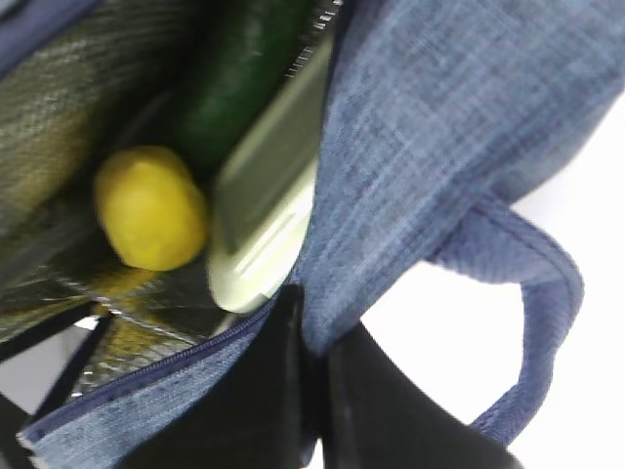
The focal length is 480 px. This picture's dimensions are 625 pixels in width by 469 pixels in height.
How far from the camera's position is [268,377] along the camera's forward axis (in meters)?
0.079

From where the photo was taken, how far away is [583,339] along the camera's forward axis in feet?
0.843

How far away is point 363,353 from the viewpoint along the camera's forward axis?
8.6 cm

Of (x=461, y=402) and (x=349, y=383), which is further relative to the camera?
(x=461, y=402)

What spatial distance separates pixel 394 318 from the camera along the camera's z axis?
302 mm

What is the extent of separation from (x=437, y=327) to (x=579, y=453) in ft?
0.314

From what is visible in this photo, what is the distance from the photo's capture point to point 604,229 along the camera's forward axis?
0.823ft

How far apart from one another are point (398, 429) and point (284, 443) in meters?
0.015

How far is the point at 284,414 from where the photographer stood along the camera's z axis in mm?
69

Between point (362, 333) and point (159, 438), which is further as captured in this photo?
point (362, 333)

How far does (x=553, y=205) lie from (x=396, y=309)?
0.108 meters

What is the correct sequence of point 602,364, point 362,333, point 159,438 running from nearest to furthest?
point 159,438 < point 362,333 < point 602,364

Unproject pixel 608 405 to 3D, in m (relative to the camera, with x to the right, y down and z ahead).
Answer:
(0.153, 0.098, 0.251)

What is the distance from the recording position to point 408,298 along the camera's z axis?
0.297 m

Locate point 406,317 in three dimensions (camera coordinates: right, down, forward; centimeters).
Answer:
(5.7, 6.2, 29.8)

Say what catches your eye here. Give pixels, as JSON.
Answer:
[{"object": "yellow lemon", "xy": [147, 208]}, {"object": "lunch box", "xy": [266, 200]}, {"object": "dark green cucumber", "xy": [234, 84]}]

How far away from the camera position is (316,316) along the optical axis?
0.100m
